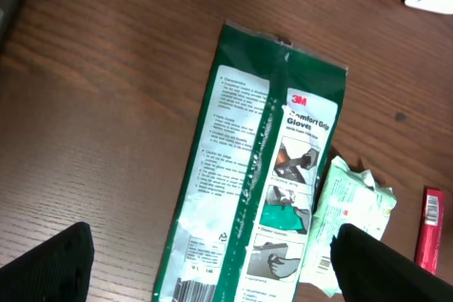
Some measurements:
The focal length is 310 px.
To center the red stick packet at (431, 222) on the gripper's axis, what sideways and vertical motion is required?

25.7 centimetres to the right / 18.0 centimetres down

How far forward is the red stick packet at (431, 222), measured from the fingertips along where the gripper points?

Roughly 20.3 centimetres

